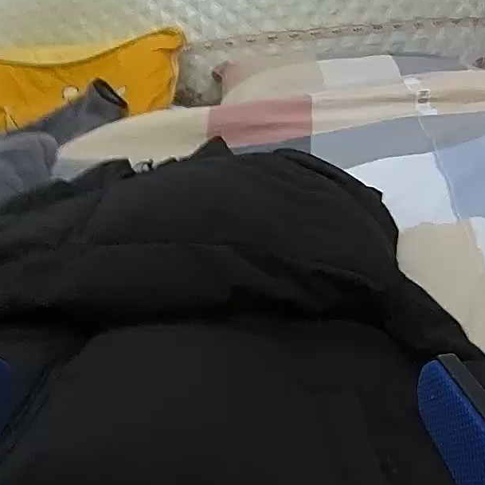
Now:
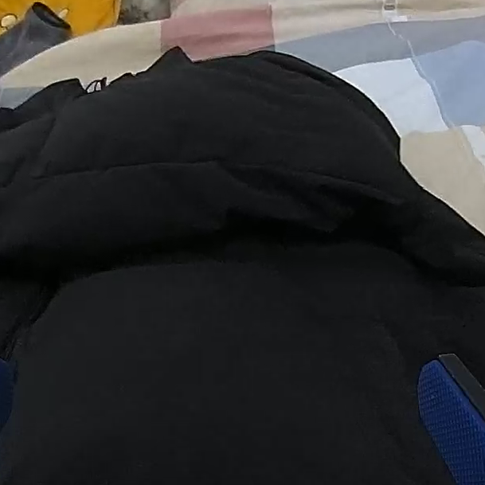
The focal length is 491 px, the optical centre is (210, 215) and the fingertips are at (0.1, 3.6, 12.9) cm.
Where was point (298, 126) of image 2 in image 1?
[302, 220]
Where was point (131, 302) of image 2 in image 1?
[147, 353]
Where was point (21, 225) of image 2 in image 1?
[65, 283]
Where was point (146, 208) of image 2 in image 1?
[169, 279]
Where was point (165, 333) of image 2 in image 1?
[170, 379]
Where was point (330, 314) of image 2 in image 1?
[310, 378]
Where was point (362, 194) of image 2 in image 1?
[354, 281]
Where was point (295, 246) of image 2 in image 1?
[294, 321]
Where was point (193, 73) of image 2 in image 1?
[227, 167]
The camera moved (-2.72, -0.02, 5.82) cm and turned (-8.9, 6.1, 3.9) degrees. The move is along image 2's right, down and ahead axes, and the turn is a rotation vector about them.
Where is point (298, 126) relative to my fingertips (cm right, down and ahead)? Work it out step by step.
Match in image 1: (302, 220)
Lens distortion: small
Without the rotation = (302, 220) rotated by (8.9, -6.1, -3.9) degrees = (247, 139)
Parallax in x = 247 - 298 = -51 px
Pixels from centre = 247 - 210 = 37 px
Depth = (focal length * move right - pixels from centre * move ahead) / parallax = (491 * (-2.72) - 37 * 5.82) / (-51) = (-1335.52 - 215.34) / (-51) = -1550.86 / (-51) = 30.4 cm
Right of the camera = (x - centre x) * depth / focal length = (298 - 210) * 30.4 / 491 = 5.4 cm
Down from the camera = (y - centre y) * depth / focal length = (126 - 215) * 30.4 / 491 = -5.5 cm
Offset = (right, down, depth) - fingertips = (5.4, -5.5, 30.4) - (0.1, 3.6, 12.9) = (5.3, -9.1, 17.5) cm
Would closing now pinch that exact spot? no
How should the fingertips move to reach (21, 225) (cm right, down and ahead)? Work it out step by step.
Match in image 1: (65, 283)
Lens distortion: too large to triangulate
Depth ≈ 28.4 cm
Right of the camera ≈ -11.6 cm
Down from the camera ≈ 0.7 cm
Offset = (right, down, depth) - fingertips = (-11.6, 0.7, 28.4) - (0.1, 3.6, 12.9) = (-11.7, -2.9, 15.5) cm
Would closing now pinch that exact spot? no
